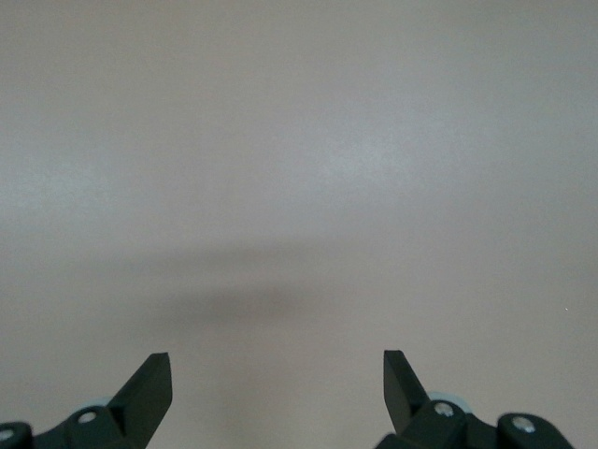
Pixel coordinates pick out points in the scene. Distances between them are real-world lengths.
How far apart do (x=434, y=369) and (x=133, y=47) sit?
2.347ft

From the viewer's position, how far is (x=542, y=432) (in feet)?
0.30

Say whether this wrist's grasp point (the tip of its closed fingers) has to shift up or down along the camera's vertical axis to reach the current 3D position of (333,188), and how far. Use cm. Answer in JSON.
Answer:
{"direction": "up", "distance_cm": 11.9}

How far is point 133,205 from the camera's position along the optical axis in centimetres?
59.1

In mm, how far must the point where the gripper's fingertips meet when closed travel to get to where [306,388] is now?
496

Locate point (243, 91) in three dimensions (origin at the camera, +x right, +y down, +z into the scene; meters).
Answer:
(-0.092, -0.212, 0.568)

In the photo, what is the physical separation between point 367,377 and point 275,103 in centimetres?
47.3

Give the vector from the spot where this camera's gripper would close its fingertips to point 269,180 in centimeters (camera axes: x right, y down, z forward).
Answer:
(-4.0, -13.3, 41.6)

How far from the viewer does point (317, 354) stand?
0.60 meters

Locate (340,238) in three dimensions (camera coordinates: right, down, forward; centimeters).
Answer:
(6.3, 1.9, 58.4)

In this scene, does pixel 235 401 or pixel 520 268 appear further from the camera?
pixel 235 401

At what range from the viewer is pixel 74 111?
58.1cm

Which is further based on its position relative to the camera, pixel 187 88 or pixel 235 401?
pixel 235 401

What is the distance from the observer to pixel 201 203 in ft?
1.93

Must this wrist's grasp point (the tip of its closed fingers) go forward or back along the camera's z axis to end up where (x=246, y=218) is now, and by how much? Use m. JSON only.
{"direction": "forward", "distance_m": 0.423}

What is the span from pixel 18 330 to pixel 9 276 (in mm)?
95

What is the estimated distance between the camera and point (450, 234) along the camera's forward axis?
0.58 metres

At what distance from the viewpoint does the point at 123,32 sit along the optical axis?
22.32 inches

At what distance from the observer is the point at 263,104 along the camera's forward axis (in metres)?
0.57

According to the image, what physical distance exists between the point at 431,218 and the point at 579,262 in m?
0.25

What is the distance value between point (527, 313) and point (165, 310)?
596mm

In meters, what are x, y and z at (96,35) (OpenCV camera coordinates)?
(-0.326, -0.303, 0.569)

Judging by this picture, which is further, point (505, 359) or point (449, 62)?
point (505, 359)

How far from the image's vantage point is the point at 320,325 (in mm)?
599

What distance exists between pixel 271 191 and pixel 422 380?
0.40m
